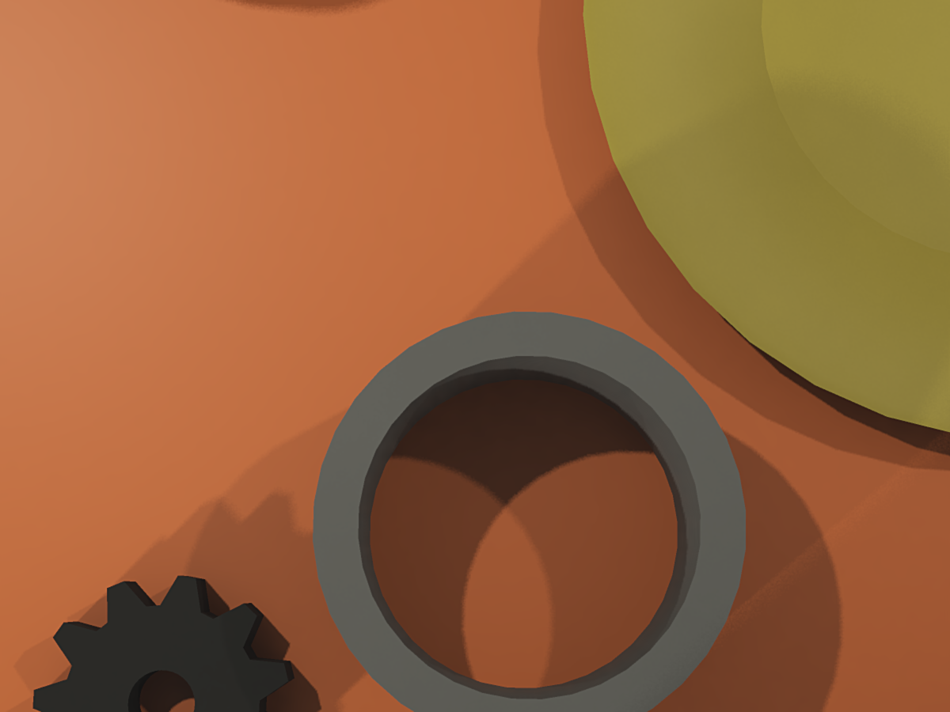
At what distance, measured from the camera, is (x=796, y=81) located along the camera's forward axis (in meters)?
0.475

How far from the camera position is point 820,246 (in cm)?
46.4

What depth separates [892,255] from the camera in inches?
18.41

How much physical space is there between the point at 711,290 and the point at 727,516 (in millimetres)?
64

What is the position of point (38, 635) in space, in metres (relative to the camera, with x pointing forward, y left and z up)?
(0.462, 0.107, -0.069)

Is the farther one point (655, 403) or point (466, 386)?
point (466, 386)

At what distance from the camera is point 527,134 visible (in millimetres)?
478

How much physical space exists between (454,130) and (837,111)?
9.6cm

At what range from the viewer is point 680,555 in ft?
1.489

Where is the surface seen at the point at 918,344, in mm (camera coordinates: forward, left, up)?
(459, -108, 3)

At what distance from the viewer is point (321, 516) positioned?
1.371 feet

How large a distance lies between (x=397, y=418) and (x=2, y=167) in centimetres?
13.2

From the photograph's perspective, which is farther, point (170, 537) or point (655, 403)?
point (170, 537)

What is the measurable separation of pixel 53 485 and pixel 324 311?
0.080 m

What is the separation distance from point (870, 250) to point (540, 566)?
11.3 centimetres

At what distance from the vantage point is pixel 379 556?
0.465 metres

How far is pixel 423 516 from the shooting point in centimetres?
46.6

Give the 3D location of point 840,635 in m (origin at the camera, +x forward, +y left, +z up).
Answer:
(0.462, -0.090, -0.069)

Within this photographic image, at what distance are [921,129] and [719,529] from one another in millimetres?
125

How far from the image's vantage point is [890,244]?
469mm
